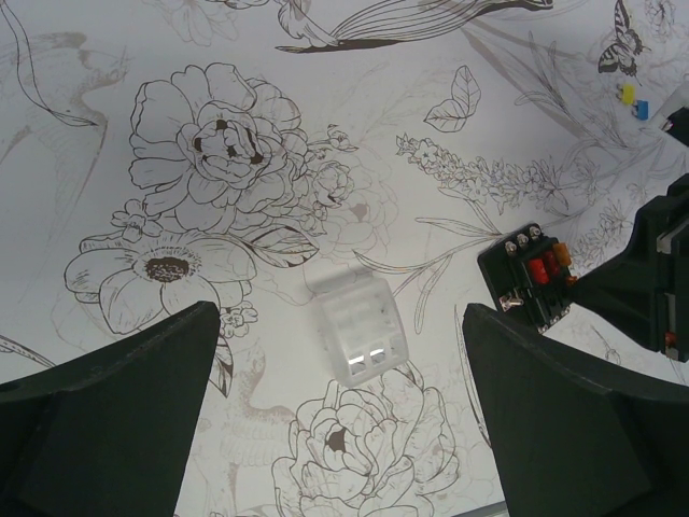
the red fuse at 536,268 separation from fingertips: 22.6 cm
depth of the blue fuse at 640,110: 42.1 cm
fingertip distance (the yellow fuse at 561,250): 25.2 cm
